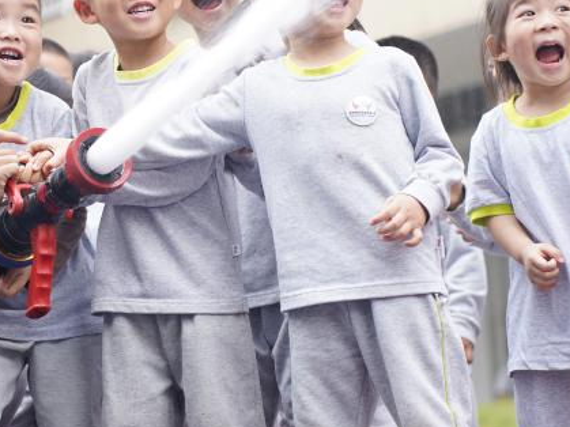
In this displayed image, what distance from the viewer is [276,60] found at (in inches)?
167

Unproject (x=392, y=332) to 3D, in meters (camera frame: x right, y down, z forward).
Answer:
(0.25, 0.28, 3.91)

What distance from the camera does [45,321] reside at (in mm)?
4435

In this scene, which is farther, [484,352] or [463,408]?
[484,352]

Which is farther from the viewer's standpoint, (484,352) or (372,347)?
(484,352)

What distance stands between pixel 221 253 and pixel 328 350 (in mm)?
425

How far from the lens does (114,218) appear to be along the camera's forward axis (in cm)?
428

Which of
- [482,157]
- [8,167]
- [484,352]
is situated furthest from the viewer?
[484,352]

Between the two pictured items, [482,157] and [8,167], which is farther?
[482,157]

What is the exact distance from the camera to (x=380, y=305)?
3935mm

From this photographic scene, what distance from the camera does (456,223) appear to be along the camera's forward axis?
4.78 metres

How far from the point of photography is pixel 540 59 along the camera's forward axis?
442 centimetres

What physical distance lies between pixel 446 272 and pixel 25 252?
6.14 ft

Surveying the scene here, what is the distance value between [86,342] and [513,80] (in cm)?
141

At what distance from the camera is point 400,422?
3.91 m

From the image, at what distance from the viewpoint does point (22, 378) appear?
4.63 m

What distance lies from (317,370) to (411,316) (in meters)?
0.27

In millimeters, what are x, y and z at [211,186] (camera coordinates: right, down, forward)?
(-191, -69, 4343)

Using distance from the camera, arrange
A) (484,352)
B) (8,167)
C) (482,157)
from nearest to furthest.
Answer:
1. (8,167)
2. (482,157)
3. (484,352)

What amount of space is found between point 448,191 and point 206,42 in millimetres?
1123

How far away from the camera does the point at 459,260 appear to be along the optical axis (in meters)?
5.48

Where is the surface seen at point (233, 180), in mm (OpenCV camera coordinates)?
(-141, -91, 4543)

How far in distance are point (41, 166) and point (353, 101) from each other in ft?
2.55
